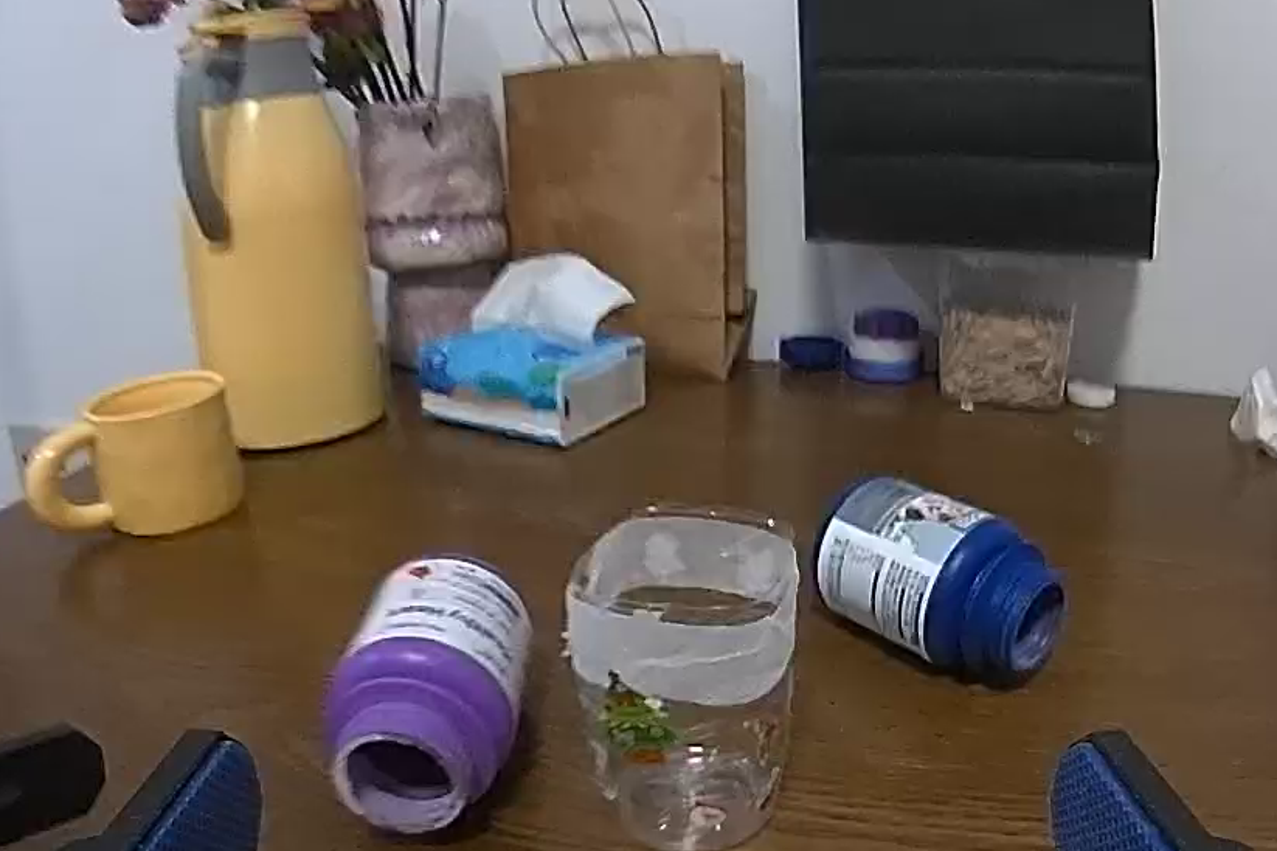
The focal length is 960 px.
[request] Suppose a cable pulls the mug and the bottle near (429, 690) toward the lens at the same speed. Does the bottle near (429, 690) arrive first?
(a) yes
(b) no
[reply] (a)
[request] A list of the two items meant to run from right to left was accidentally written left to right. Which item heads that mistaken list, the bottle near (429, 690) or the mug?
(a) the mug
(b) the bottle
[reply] (a)
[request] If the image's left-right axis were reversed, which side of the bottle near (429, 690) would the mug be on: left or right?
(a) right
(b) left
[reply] (a)
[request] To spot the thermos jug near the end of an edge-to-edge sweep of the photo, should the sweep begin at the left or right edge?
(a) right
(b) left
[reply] (a)
